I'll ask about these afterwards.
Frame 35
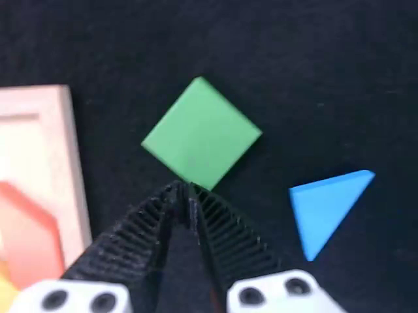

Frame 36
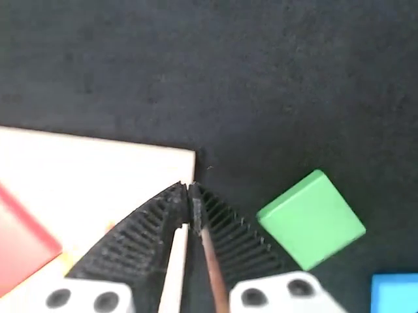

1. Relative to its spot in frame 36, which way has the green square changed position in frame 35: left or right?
Left.
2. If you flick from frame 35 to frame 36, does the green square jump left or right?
Right.
